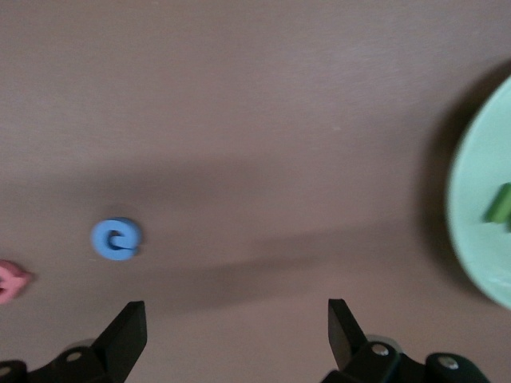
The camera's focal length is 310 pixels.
* **Hand cam up/down from the gripper axis for the pale green plate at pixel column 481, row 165:** up
* **the pale green plate horizontal side vs hand:** right
* **the pale green plate depth estimate (cm):** 22
